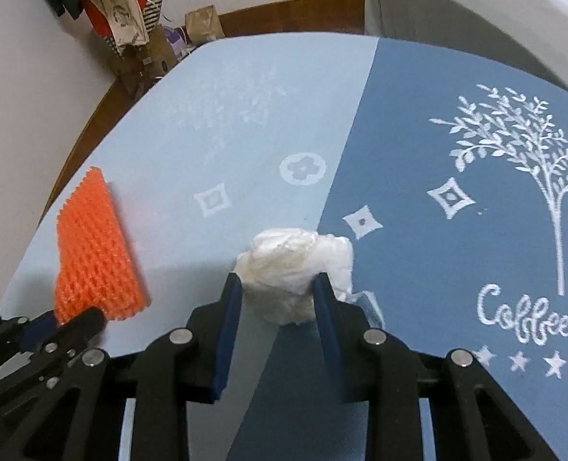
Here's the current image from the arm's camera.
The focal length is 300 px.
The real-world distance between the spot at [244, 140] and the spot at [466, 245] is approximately 18 cm.
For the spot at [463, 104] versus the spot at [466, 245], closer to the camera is the spot at [466, 245].
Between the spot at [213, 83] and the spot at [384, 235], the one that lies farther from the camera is the spot at [213, 83].
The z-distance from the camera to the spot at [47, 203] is 83 cm.
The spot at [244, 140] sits 23 cm from the camera.
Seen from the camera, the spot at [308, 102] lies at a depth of 25 cm.
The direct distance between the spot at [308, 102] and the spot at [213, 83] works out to 13 cm.
